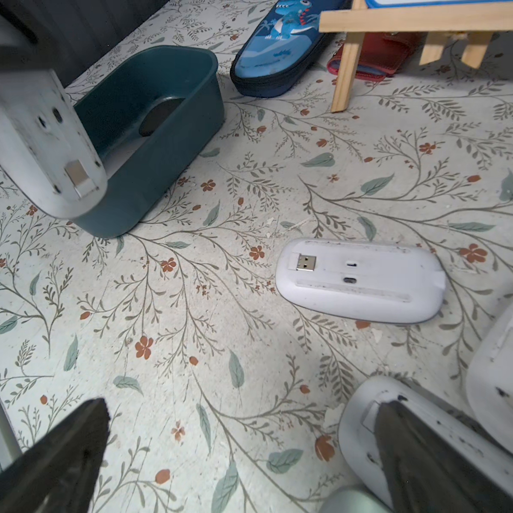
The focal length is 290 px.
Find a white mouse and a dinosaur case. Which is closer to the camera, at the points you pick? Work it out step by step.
White mouse: pixel (372, 282), depth ≈ 19.2 cm
Dinosaur case: pixel (287, 43), depth ≈ 35.2 cm
Comparison: 19.2 < 35.2
Answer: white mouse
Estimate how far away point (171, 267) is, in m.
0.277
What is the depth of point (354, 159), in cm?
28.2
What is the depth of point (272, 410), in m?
0.194
